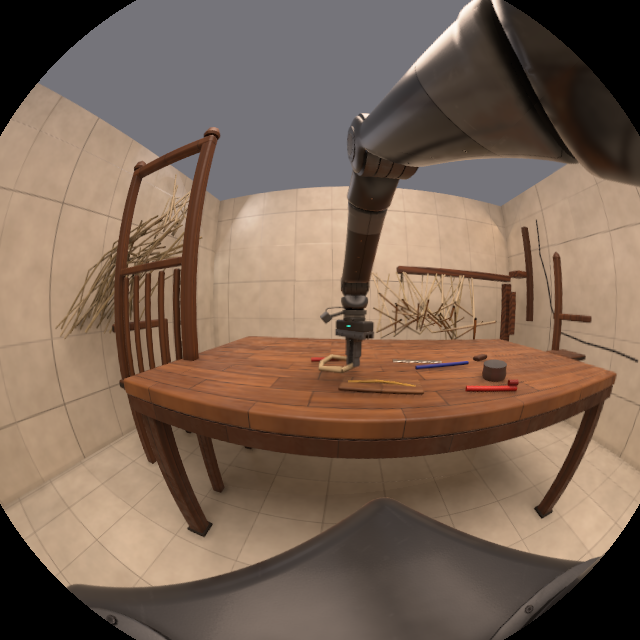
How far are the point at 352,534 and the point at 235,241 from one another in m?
2.72

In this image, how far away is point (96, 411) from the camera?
855 millimetres

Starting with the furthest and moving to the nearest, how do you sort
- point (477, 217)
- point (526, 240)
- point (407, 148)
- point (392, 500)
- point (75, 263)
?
point (477, 217) → point (526, 240) → point (75, 263) → point (407, 148) → point (392, 500)

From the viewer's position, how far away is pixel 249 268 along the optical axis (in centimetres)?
238.7

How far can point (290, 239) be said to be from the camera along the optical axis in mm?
2306

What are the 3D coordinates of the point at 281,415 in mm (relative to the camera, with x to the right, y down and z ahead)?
(-77, 191, 414)

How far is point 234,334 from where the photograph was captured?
246.7 centimetres

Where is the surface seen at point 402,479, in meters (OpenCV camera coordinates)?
(0.462, 0.894, 0.963)

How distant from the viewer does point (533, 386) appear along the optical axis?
1.358 feet

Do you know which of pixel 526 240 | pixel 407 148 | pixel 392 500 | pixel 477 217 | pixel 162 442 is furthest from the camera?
pixel 477 217

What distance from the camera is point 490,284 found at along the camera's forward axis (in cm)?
205.5

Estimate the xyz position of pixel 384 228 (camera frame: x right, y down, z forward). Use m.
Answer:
(0.690, -0.979, 2.175)

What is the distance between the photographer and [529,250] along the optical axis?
4.649 feet

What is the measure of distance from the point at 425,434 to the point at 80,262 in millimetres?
1853

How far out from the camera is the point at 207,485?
859mm

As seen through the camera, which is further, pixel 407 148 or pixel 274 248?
pixel 274 248

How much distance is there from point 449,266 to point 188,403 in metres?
2.54

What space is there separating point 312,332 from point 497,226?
2658mm

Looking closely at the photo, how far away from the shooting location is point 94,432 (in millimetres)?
790

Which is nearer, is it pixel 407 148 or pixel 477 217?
pixel 407 148

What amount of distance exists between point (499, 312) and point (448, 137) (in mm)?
2857

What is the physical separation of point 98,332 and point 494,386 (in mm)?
2009

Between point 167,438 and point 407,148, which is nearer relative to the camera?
point 407,148
